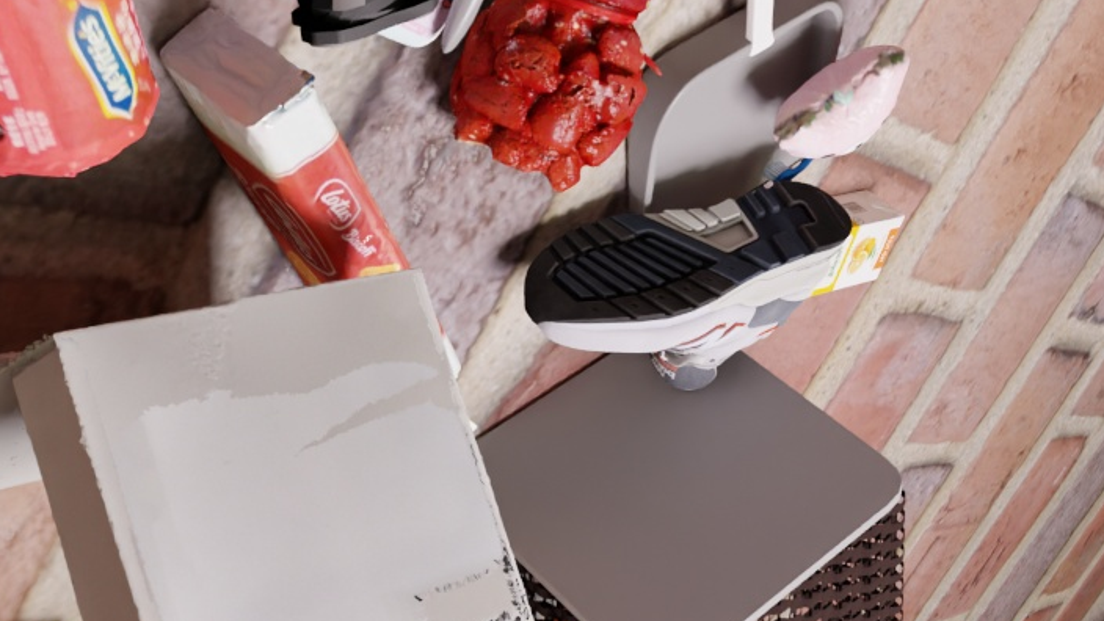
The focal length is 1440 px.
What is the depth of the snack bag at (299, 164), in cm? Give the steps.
Endpoints: (202, 11), (371, 276)
Physical size ≈ 14.8 cm
Apparent size = √((371 - 202)² + (276 - 11)²) = 314 px
Depth = focal length × physical size / apparent size = 1440 × 14.8 / 314 = 67.9 cm
